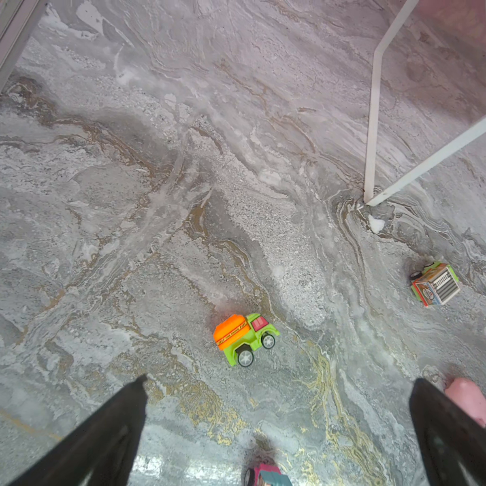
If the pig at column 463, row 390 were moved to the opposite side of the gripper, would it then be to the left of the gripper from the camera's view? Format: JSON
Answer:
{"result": "yes"}
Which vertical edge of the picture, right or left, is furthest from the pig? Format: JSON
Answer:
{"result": "left"}
